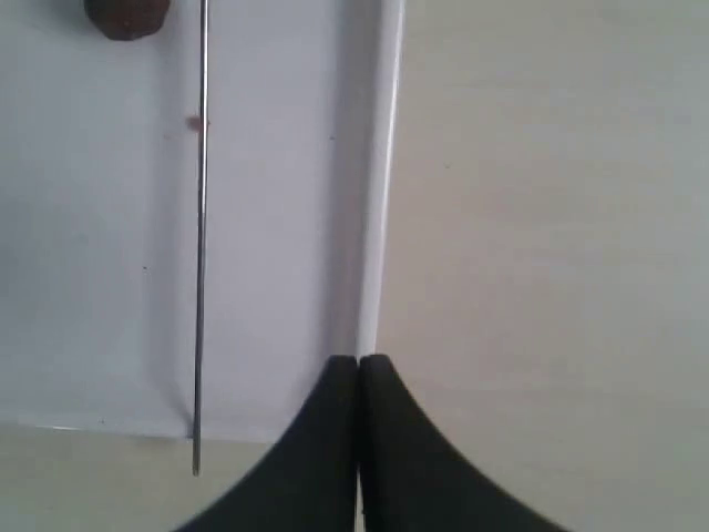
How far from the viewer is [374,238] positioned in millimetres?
181

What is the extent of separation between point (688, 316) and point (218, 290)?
16.4cm

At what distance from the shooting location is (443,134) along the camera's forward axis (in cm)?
17.8

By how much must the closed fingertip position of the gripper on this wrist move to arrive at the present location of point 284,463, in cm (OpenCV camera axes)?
(-1.1, -0.3, -4.4)

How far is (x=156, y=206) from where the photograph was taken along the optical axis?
7.22 inches

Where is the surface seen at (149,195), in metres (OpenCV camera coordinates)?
(-0.068, -0.016, 0.182)

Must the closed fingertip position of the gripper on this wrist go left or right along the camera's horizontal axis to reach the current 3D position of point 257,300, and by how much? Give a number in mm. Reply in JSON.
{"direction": "left", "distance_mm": 35}

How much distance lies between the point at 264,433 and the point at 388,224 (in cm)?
9.1

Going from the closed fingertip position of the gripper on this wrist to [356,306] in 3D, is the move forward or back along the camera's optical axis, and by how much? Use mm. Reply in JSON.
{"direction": "forward", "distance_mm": 69}

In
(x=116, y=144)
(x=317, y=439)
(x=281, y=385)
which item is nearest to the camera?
(x=317, y=439)

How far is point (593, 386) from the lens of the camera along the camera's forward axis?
20.0 centimetres

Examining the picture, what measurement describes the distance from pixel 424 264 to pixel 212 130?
0.084 meters

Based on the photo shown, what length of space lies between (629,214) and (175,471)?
0.190 m

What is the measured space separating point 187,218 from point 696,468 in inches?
8.22

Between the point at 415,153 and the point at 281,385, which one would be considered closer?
the point at 415,153

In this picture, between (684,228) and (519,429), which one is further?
(519,429)

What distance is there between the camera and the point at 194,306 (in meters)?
0.192

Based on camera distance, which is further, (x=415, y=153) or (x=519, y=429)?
(x=519, y=429)

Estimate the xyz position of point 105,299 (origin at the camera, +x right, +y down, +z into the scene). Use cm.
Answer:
(-8.6, 1.9, 19.2)

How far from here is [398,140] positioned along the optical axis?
17.8 cm

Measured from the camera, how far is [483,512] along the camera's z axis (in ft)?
0.209

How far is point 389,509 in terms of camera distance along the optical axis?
6.5 cm

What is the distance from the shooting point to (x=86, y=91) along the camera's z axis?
174 millimetres

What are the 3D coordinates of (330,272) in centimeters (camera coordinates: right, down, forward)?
(-0.8, 1.0, 18.9)

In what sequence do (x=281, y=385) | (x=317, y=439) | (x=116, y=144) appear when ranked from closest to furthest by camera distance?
(x=317, y=439) < (x=116, y=144) < (x=281, y=385)

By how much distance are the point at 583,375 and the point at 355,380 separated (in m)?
0.129

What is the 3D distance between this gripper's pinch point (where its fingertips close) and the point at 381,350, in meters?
0.078
